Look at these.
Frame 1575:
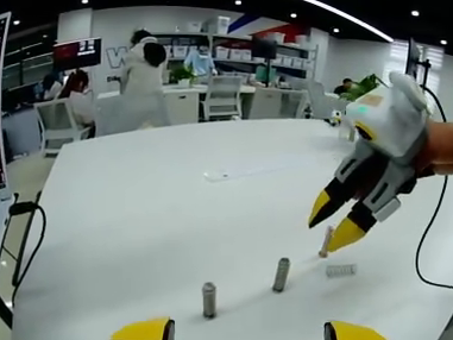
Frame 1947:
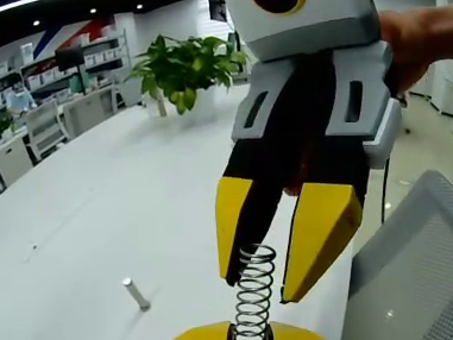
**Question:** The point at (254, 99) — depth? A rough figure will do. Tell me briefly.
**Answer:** The point at (254, 99) sits about 14 cm away.

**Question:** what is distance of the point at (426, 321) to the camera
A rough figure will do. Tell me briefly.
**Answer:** Its depth is about 15 cm.

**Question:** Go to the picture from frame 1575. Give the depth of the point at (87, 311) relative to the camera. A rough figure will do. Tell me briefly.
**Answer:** Close to 26 cm.

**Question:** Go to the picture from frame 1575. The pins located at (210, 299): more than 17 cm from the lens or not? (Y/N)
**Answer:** Y

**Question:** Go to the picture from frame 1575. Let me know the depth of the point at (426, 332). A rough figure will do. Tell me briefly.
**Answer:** Its depth is about 21 cm.

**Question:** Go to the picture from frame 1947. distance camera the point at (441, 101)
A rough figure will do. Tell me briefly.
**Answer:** The point at (441, 101) sits about 310 cm away.

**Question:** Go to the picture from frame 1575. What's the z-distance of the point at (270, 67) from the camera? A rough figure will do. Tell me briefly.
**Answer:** The depth is 418 cm.

